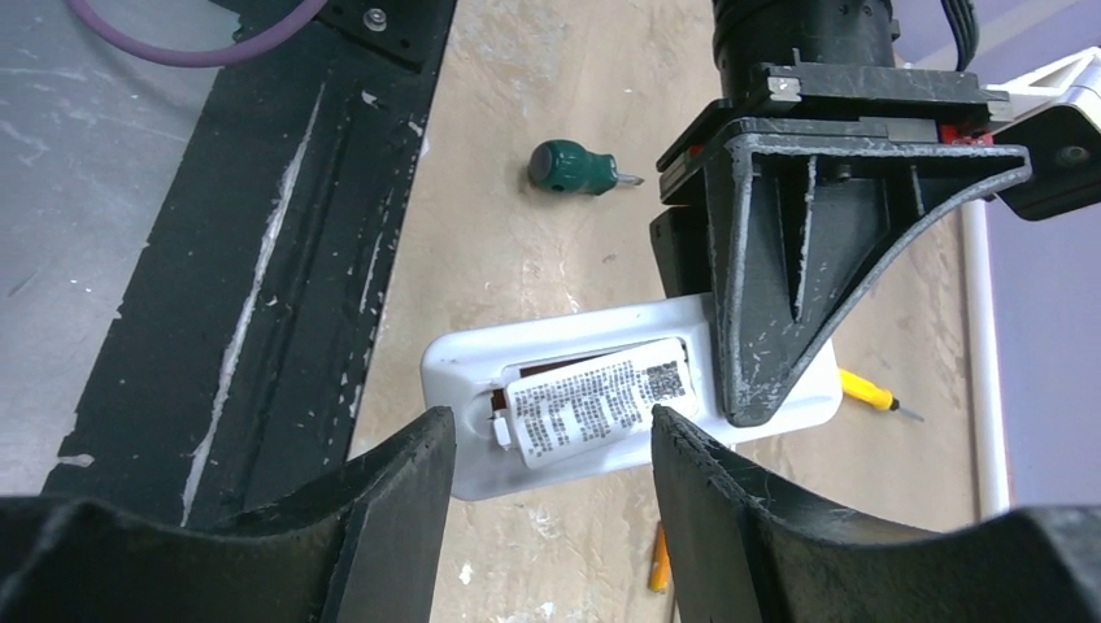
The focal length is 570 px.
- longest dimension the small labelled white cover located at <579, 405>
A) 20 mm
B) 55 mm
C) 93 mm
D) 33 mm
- B
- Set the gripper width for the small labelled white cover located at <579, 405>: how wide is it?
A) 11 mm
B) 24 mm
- B
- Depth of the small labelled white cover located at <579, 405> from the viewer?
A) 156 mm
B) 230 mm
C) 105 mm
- A
